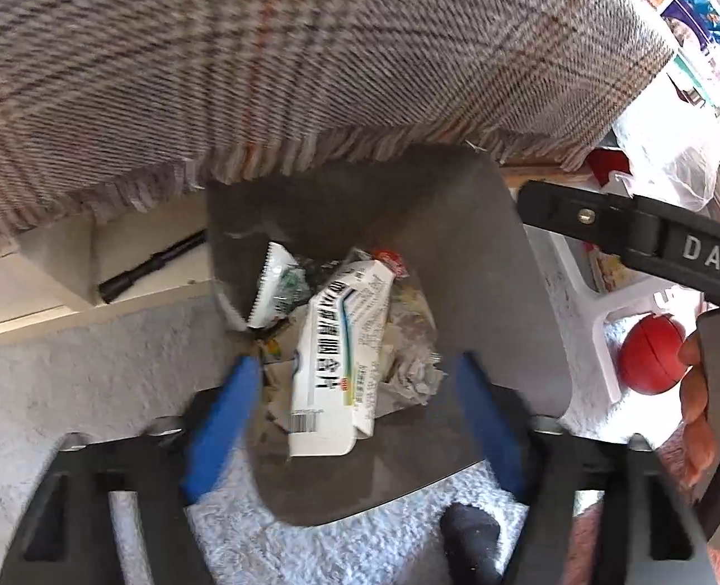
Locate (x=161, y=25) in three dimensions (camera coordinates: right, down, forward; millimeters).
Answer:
(-58, -77, 65)

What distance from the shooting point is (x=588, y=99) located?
6.66 inches

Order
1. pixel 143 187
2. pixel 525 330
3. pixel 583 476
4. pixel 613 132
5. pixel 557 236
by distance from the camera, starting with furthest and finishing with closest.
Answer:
pixel 557 236 → pixel 613 132 → pixel 525 330 → pixel 143 187 → pixel 583 476

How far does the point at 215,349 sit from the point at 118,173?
0.249 meters

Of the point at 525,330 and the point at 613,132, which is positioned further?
the point at 613,132

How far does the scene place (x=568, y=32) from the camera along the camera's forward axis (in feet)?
0.354

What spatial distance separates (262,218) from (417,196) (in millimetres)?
121

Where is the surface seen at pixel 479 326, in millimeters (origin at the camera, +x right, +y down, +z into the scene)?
(94, 28, 262)

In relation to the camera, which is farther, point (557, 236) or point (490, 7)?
point (557, 236)

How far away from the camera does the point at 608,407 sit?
1.560ft

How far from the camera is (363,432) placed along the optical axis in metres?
0.227

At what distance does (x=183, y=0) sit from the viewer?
0.060m

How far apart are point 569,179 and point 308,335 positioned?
0.540 metres

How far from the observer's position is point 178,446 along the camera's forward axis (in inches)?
2.85

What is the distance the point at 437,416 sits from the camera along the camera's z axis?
0.975 feet

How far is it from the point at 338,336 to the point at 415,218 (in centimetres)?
12.2

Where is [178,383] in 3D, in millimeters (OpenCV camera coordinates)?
(-187, 97, 314)

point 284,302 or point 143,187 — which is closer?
point 143,187

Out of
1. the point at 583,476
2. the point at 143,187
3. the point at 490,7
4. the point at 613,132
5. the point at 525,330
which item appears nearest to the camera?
the point at 583,476

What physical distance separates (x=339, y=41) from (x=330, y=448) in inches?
7.70

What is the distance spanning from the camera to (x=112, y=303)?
0.285 metres

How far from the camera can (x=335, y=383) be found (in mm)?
211

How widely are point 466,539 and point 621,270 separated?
496 millimetres
